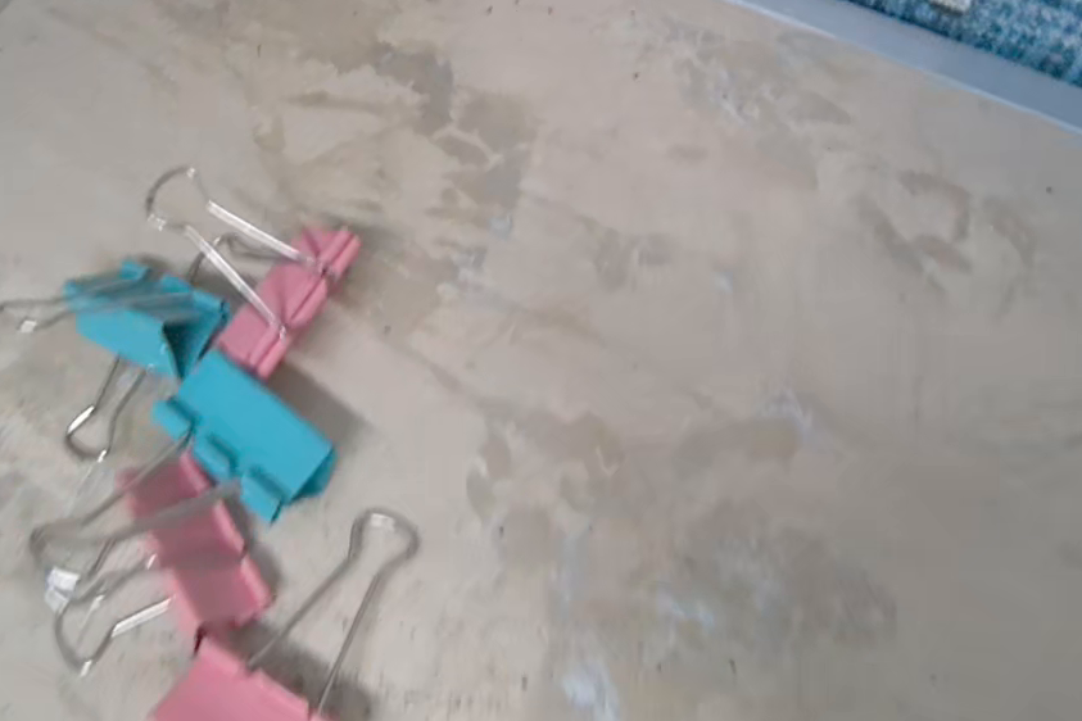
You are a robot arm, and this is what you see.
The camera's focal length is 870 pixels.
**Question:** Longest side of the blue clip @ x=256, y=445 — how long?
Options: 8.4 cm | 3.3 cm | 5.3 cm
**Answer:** 5.3 cm

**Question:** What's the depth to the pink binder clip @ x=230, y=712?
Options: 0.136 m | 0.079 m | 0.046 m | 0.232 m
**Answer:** 0.232 m

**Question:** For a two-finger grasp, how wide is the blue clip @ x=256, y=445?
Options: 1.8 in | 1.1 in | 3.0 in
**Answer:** 1.1 in

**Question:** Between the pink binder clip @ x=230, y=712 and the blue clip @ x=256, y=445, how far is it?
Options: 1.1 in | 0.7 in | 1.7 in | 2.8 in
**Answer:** 2.8 in

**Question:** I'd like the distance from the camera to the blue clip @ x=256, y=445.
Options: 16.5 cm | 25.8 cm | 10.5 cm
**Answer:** 25.8 cm

